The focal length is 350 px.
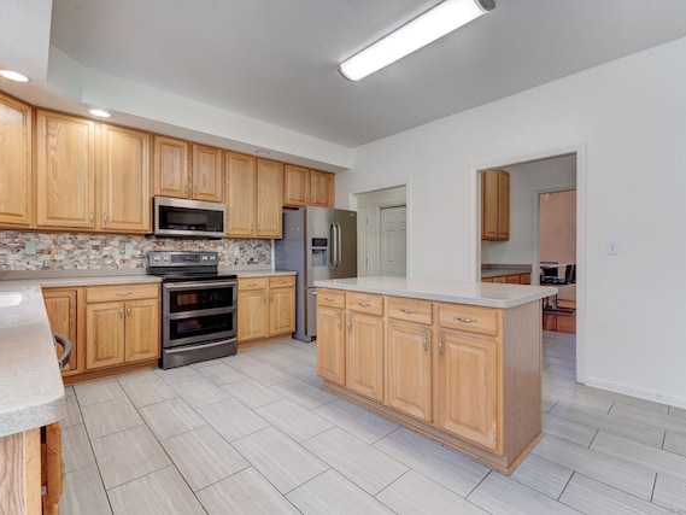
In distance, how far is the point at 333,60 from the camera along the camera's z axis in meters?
2.70

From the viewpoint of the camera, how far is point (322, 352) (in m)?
2.73

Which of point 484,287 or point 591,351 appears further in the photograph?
point 591,351

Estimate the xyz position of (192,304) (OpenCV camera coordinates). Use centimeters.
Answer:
(-152, 48, 352)

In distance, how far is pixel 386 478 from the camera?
5.66 ft

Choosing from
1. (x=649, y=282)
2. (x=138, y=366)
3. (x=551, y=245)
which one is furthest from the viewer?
(x=551, y=245)

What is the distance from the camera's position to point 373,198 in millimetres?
5717

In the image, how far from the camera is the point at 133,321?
10.4 feet

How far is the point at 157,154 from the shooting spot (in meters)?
3.51

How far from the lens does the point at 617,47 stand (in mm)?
2531

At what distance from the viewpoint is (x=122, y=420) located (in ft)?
7.62

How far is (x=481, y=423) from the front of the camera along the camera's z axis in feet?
5.86

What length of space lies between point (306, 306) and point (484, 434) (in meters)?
2.82

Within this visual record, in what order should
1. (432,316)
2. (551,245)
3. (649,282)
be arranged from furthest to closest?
(551,245) > (649,282) > (432,316)

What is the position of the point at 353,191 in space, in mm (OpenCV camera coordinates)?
(155, -942, 4905)

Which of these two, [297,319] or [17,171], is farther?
[297,319]

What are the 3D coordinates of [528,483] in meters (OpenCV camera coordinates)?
(0.91, 1.10, 1.67)

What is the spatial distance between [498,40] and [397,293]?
6.34 ft

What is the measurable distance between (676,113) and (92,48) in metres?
4.26

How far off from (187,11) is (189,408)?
263 centimetres

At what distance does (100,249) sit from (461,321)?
3472 millimetres

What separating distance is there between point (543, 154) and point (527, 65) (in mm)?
774

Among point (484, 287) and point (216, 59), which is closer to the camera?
point (484, 287)
